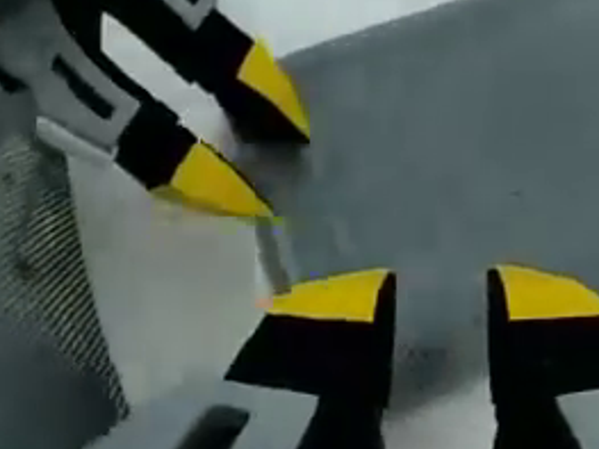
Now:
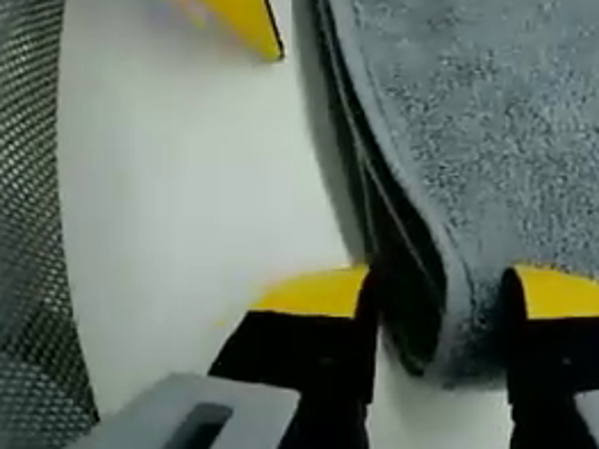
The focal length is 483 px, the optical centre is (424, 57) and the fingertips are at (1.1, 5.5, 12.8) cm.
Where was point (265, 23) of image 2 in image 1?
[250, 198]
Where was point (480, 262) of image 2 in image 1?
[418, 333]
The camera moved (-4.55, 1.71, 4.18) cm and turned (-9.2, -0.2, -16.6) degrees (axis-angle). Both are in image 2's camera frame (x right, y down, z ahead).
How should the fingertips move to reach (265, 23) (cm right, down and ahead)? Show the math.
Same point in image 1: (250, 198)
Lens distortion: too large to triangulate
Depth ≈ 15.1 cm
Right of the camera ≈ -5.2 cm
Down from the camera ≈ -1.1 cm
From the fingertips = (right, down, depth) - fingertips = (-5.2, -1.1, 15.1) - (1.1, 5.5, 12.8) = (-6.3, -6.6, 2.3) cm
Would the fingertips close on that exact spot? no
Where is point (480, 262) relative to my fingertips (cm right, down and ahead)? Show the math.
Same point in image 1: (418, 333)
Lens distortion: too large to triangulate
Depth ≈ 11.6 cm
Right of the camera ≈ 1.4 cm
Down from the camera ≈ 5.3 cm
From the fingertips = (right, down, depth) - fingertips = (1.4, 5.3, 11.6) - (1.1, 5.5, 12.8) = (0.3, -0.2, -1.2) cm
Would the fingertips close on that exact spot? yes
